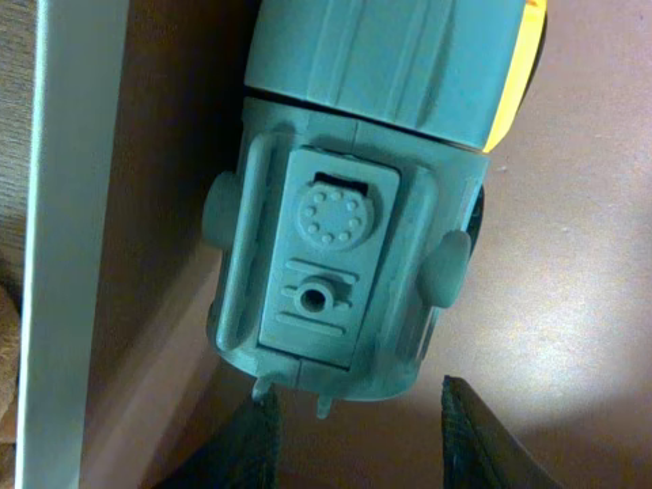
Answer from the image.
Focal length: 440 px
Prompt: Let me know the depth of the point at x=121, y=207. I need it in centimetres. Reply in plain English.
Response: The distance from the camera to the point at x=121, y=207 is 7.2 centimetres.

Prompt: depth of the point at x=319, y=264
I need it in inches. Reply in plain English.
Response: The distance between the lens and the point at x=319, y=264 is 2.9 inches.

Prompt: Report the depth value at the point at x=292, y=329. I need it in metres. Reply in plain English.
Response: The estimated depth of the point at x=292, y=329 from the camera is 0.079 metres.

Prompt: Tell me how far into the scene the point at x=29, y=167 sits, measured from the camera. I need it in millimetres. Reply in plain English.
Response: The distance from the camera to the point at x=29, y=167 is 160 millimetres.

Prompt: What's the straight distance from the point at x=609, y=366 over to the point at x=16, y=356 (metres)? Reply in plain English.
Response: Measured in 3D, the distance from the point at x=609, y=366 to the point at x=16, y=356 is 0.216 metres.

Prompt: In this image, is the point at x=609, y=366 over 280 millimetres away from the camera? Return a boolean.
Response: False

